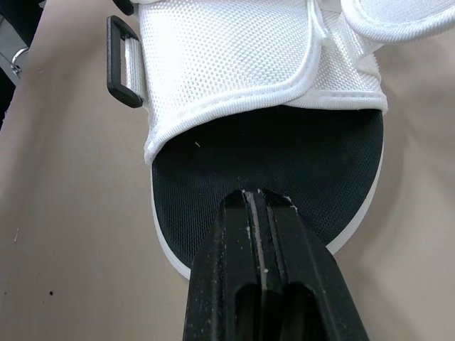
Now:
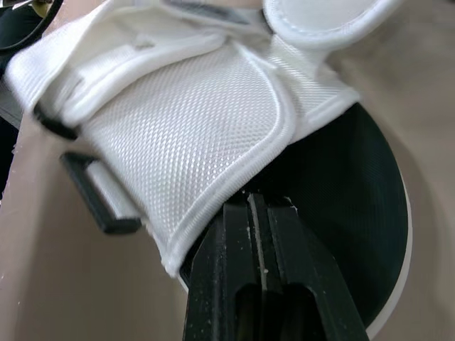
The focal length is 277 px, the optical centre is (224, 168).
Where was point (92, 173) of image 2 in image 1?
moved
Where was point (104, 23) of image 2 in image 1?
out of view
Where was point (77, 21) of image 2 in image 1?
out of view
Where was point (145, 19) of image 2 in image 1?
out of view
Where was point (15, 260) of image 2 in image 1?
out of view
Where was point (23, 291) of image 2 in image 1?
out of view
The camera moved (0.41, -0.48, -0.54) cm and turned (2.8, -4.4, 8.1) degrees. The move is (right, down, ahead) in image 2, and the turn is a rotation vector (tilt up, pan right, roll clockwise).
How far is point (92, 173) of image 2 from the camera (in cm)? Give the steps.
Same point in image 1: it moved, so can't triangulate
Depth ≈ 10.2 cm
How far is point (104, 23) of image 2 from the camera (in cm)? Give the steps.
Same point in image 1: out of view, so can't triangulate
Depth ≈ 11.3 cm
